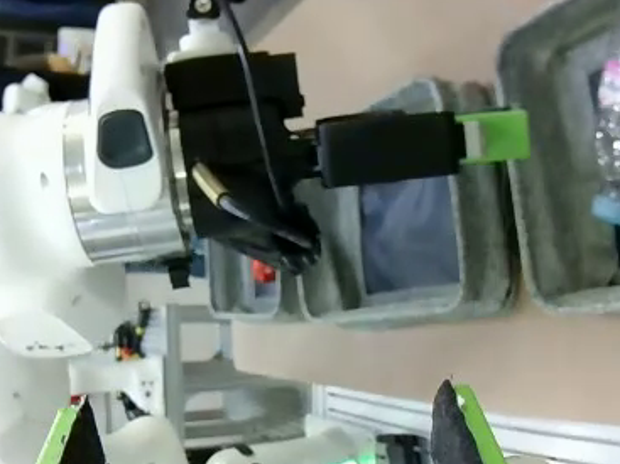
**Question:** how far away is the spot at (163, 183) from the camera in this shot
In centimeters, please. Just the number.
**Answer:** 26.4

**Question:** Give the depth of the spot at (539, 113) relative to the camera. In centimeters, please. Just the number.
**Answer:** 48.6

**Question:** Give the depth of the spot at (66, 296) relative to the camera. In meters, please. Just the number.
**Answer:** 0.305

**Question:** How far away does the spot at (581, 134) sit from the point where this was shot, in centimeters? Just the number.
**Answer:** 48.4

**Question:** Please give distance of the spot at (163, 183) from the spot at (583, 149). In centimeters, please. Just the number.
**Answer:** 36.8

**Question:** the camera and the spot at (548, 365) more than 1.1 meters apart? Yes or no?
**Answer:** No.

